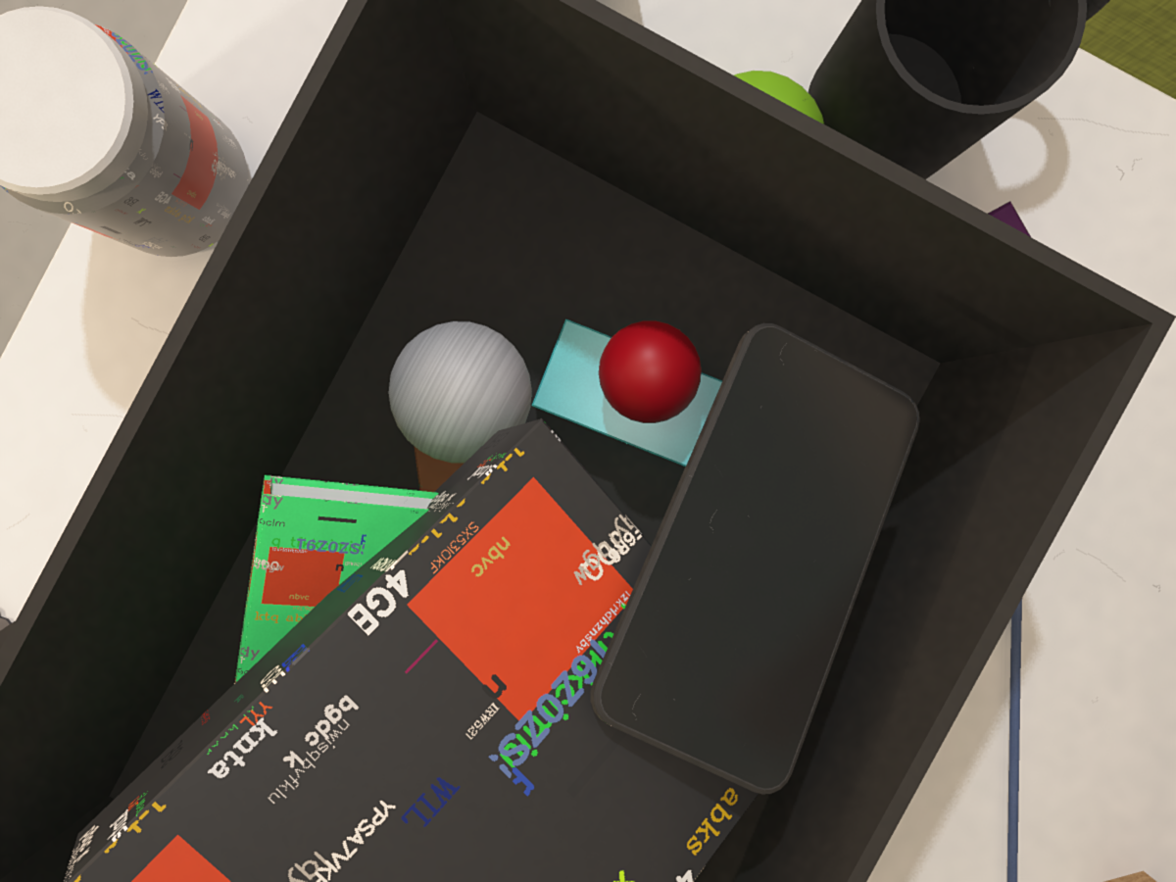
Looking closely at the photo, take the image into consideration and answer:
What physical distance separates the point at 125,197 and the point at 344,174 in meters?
0.093

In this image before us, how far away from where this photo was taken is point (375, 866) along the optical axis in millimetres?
266

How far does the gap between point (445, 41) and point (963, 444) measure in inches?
9.96

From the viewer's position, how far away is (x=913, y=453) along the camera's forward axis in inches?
16.36

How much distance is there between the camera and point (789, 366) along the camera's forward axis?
0.321 meters

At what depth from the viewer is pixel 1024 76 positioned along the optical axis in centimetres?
37.5

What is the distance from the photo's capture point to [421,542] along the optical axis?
0.278 meters

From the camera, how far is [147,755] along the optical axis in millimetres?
447

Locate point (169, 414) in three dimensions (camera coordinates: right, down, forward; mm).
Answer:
(-131, -8, 293)

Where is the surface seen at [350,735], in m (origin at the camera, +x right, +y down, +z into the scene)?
(-0.067, 0.083, 0.266)

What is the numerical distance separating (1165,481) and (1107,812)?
162 mm

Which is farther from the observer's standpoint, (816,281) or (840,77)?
(816,281)

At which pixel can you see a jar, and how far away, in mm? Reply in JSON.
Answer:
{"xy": [111, 137], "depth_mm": 333}

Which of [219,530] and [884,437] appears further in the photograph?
[219,530]

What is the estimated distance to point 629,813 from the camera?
0.979ft

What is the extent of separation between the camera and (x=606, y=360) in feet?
1.252

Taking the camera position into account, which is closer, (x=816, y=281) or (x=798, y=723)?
(x=798, y=723)

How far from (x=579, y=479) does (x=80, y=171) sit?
21.1 cm

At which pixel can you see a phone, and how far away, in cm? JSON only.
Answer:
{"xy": [758, 562], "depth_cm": 30.7}
